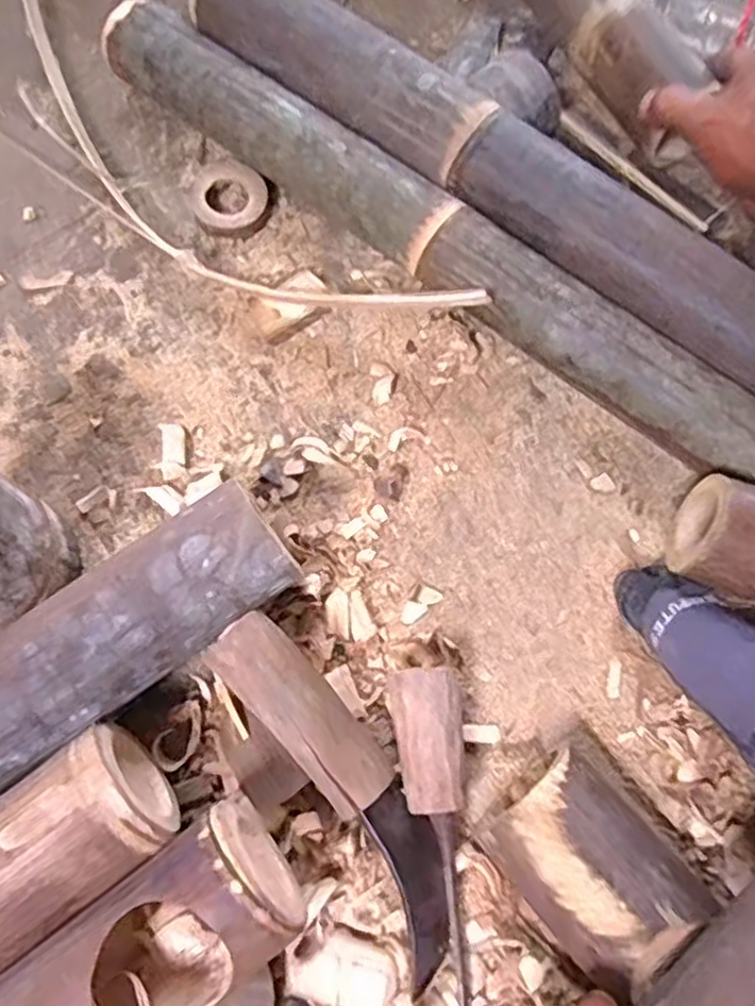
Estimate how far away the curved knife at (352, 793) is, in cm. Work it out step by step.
Opposite edges: (241, 617), (446, 949)
Physical span across the view ≈ 22.1 cm
Span in pixels = √((446 - 241)² + (949 - 617)²) = 390 px
Focal length ≈ 740 px
Distance = focal length × physical span / span in pixels = 740 × 22.1 / 390 = 41.9 cm
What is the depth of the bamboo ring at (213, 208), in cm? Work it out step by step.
Opposite edges: (189, 198), (271, 198)
Physical span across the view ≈ 6.2 cm
Span in pixels = 271 - 189 = 82 px
Distance = focal length × physical span / span in pixels = 740 × 6.2 / 82 = 56.0 cm
